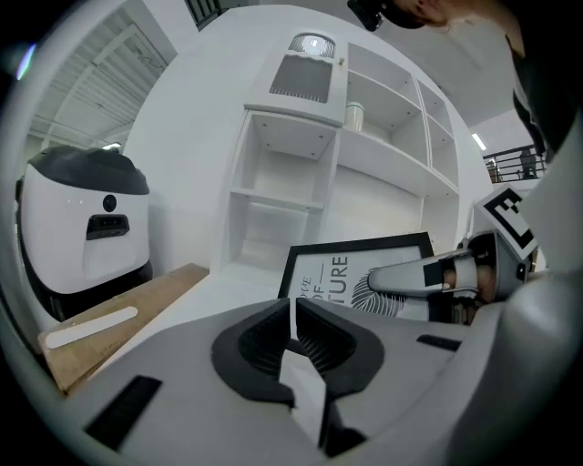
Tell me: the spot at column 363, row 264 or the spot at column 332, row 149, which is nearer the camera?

The spot at column 363, row 264

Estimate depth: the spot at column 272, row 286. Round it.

36 centimeters

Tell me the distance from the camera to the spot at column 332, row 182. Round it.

35 centimeters

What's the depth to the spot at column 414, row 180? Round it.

48 centimeters

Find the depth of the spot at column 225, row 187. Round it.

33 centimeters

